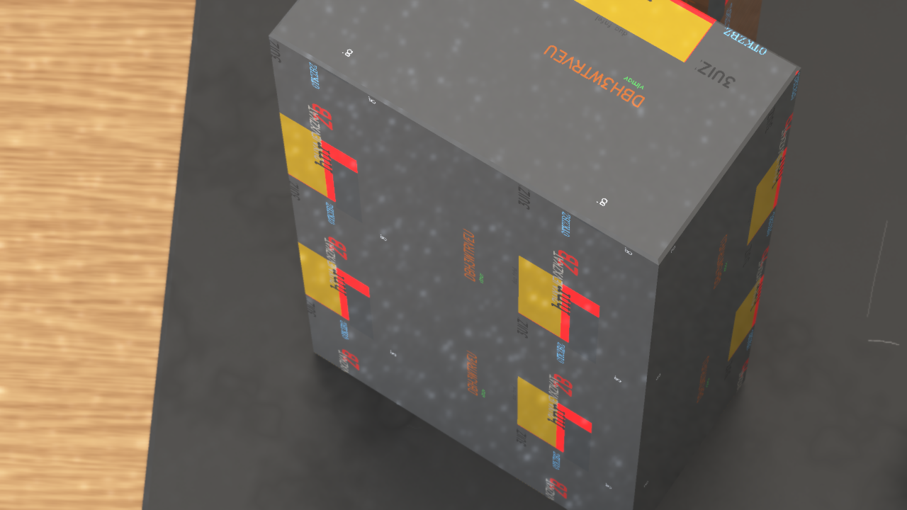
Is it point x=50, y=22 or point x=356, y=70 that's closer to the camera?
point x=356, y=70
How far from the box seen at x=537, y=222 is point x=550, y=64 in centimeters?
4
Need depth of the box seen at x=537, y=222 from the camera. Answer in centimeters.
65
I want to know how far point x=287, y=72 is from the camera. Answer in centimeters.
67
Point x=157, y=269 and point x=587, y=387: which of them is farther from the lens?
point x=157, y=269
